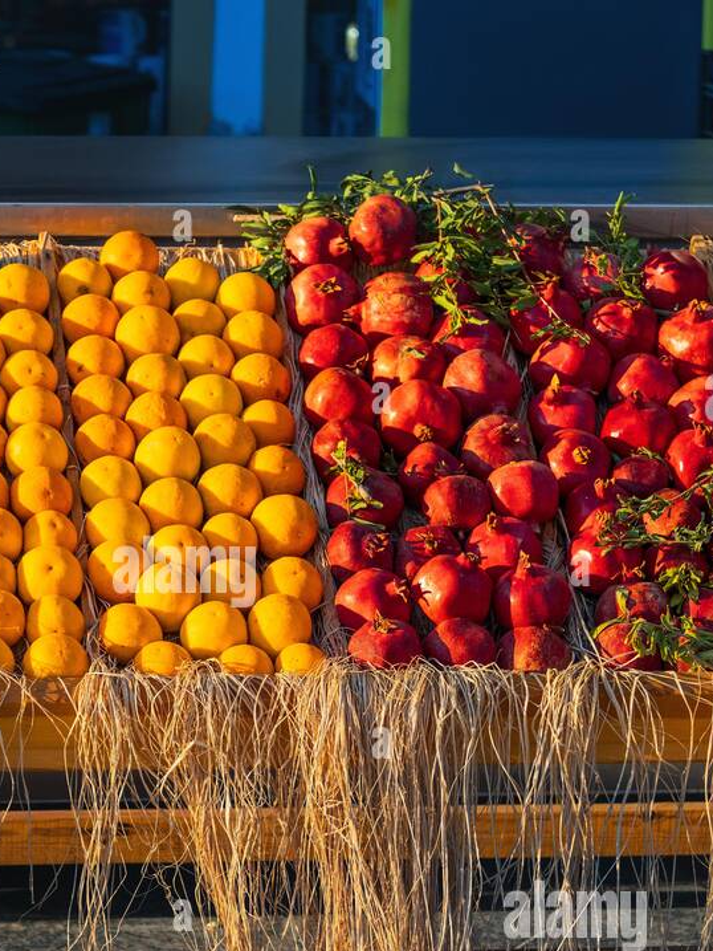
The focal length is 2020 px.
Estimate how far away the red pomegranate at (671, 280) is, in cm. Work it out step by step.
Opposite edges: (640, 281), (710, 281)
Actual size ≈ 13.2 cm
Size in the image = 710 − 640 = 70 px
Depth = focal length × actual size ÷ size in the image = 2020 × 13.2 ÷ 70 = 380.9 cm
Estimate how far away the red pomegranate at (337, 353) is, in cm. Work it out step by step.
Opposite edges: (297, 357), (368, 345)
Actual size ≈ 13.2 cm
Size in the image = √((368 − 297)² + (357 − 345)²) = 72 px
Depth = focal length × actual size ÷ size in the image = 2020 × 13.2 ÷ 72 = 370.3 cm
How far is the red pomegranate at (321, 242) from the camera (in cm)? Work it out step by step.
Opposite edges: (283, 242), (349, 242)
Actual size ≈ 12.4 cm
Size in the image = 349 − 283 = 66 px
Depth = focal length × actual size ÷ size in the image = 2020 × 12.4 ÷ 66 = 379.5 cm
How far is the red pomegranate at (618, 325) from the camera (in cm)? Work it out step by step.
Opposite edges: (588, 328), (658, 328)
Actual size ≈ 13.0 cm
Size in the image = 658 − 588 = 70 px
Depth = focal length × actual size ÷ size in the image = 2020 × 13.0 ÷ 70 = 375.1 cm
